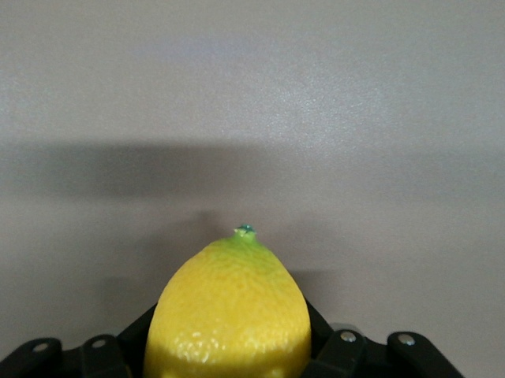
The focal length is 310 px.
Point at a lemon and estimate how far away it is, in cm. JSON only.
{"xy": [230, 318], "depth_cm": 9.6}
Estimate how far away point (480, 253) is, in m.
0.17
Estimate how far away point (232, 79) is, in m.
0.15
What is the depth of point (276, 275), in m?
0.12
